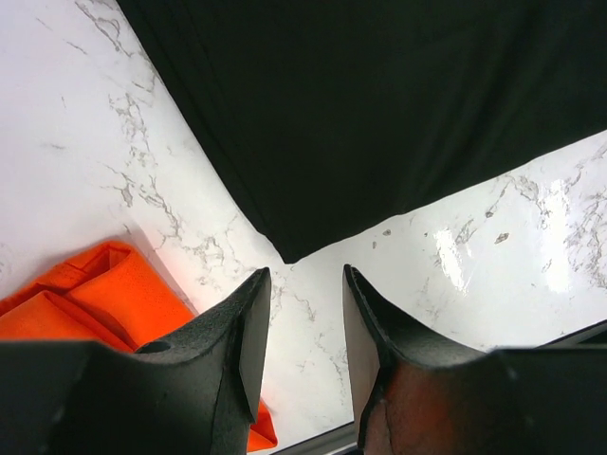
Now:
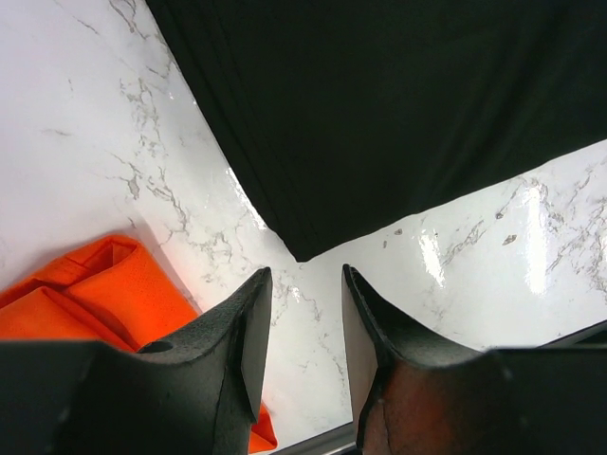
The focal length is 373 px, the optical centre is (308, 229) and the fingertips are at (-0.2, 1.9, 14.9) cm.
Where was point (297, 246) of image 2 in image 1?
[286, 248]
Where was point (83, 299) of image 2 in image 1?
[84, 301]
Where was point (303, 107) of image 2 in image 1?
[283, 114]
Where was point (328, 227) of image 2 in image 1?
[315, 229]
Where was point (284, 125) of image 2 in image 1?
[265, 132]
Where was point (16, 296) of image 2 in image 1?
[21, 300]
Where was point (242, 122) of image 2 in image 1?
[225, 131]
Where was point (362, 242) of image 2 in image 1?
[350, 243]
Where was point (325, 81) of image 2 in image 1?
[304, 88]
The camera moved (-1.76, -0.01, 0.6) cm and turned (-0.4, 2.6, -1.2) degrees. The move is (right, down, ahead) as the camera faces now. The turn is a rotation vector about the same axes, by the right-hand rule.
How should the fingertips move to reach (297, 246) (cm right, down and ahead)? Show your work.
Match in image 1: (286, 248)
Lens distortion: small
Corrected for the turn = (286, 248) rotated by (0.4, -2.6, 1.2) degrees = (269, 245)
Disparity in x = 269 - 297 = -28 px
Pixels from centre = 269 - 308 = -39 px
Depth = (focal length * move right - pixels from centre * move ahead) / disparity = (373 * (-1.76) - (-39) * 0.6) / (-28) = (-656.48 - (-23.4)) / (-28) = -633.08 / (-28) = 22.6 cm
Right of the camera = (x - centre x) * depth / focal length = (297 - 308) * 22.6 / 373 = -0.7 cm
Down from the camera = (y - centre y) * depth / focal length = (246 - 229) * 22.6 / 373 = 1.0 cm
Offset = (right, down, depth) - fingertips = (-0.7, 1.0, 22.6) - (-0.2, 1.9, 14.9) = (-0.5, -0.9, 7.7) cm
Is that point where the fingertips would close? no
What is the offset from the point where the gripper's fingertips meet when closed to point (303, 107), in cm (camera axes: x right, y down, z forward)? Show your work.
Match in image 1: (283, 114)
Lens distortion: small
Corrected for the turn = (283, 114) rotated by (0.4, -2.6, 1.2) degrees = (268, 110)
Disparity in x = 268 - 303 = -35 px
Pixels from centre = 268 - 308 = -40 px
Depth = (focal length * move right - pixels from centre * move ahead) / disparity = (373 * (-1.76) - (-40) * 0.6) / (-35) = (-656.48 - (-24)) / (-35) = -632.48 / (-35) = 18.1 cm
Right of the camera = (x - centre x) * depth / focal length = (303 - 308) * 18.1 / 373 = -0.2 cm
Down from the camera = (y - centre y) * depth / focal length = (107 - 229) * 18.1 / 373 = -5.9 cm
Offset = (right, down, depth) - fingertips = (-0.2, -5.9, 18.1) - (-0.2, 1.9, 14.9) = (0.0, -7.8, 3.2) cm
Is that point where the fingertips would close? no
